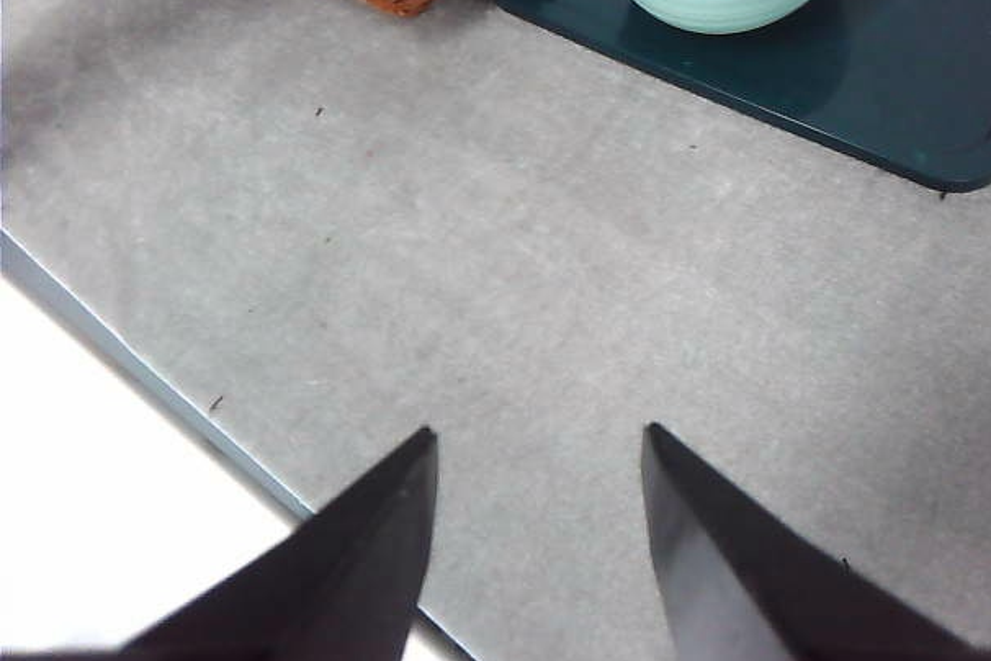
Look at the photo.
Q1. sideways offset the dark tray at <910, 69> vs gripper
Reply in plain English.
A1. Centering the tool tip on the dark tray at <910, 69> calls for a sideways translation of 6.3 in right.

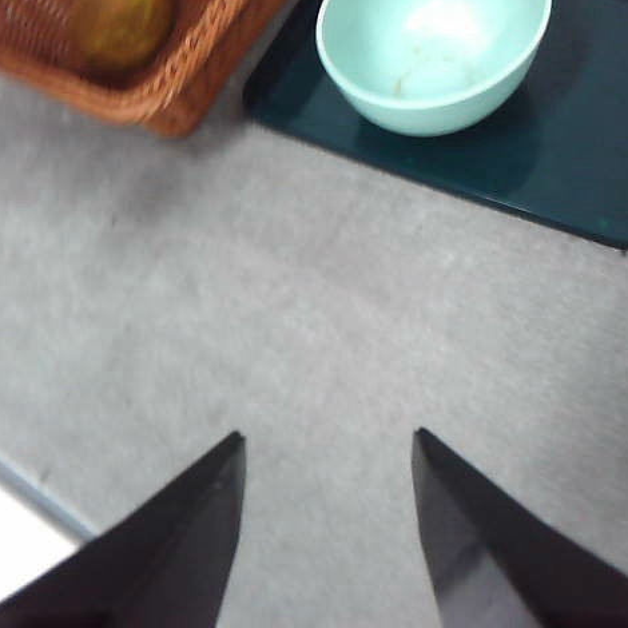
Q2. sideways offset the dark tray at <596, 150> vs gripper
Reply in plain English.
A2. Centering the tool tip on the dark tray at <596, 150> calls for a sideways translation of 5.6 in right.

